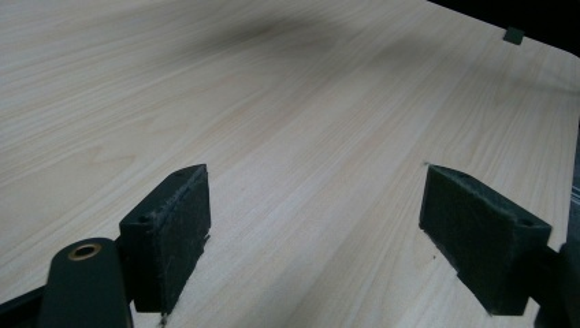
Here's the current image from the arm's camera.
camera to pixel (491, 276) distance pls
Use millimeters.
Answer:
70 millimeters or so.
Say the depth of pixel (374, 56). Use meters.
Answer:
0.300 meters or so.
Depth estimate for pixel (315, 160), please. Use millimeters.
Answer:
That's 200 millimeters.
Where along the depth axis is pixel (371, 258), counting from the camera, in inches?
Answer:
6.2 inches or so.
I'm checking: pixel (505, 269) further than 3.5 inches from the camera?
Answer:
no
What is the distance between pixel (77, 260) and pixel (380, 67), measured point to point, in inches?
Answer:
They're about 11.3 inches apart.
